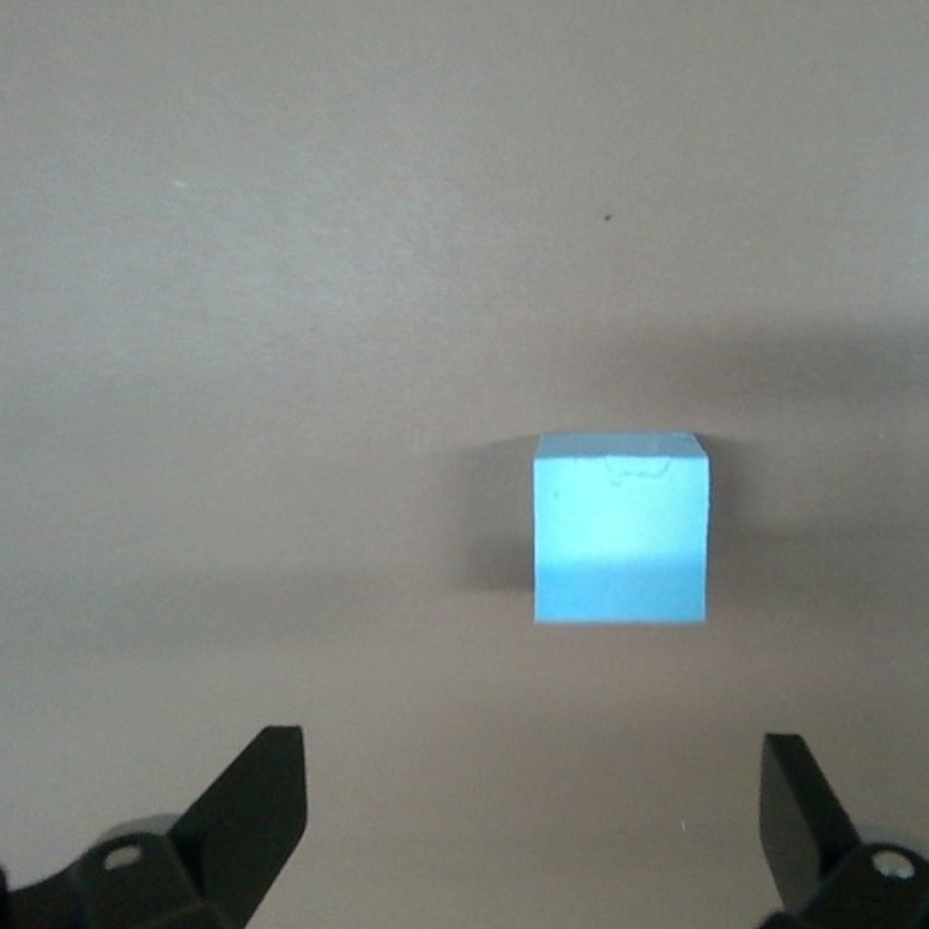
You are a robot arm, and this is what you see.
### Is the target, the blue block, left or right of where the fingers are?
Right

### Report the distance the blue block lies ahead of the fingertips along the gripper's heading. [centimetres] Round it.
10 centimeters

